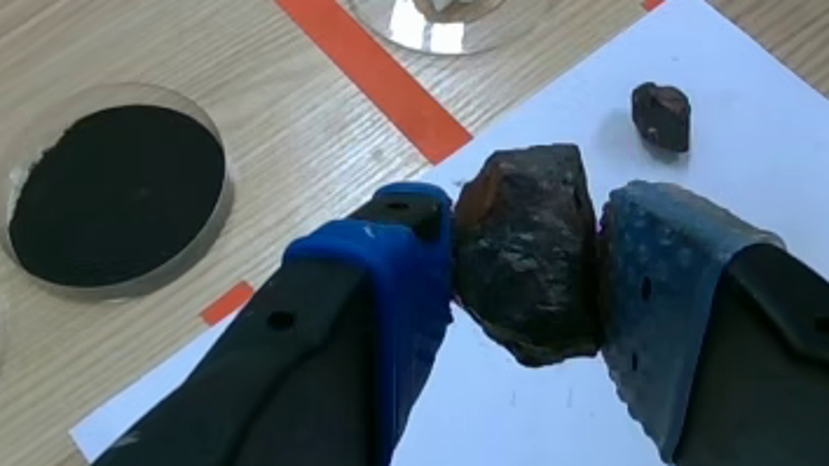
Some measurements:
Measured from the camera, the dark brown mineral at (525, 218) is 0.134 m away.
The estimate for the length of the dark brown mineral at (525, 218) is 0.033 m.
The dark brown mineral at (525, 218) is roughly 0.021 m across.
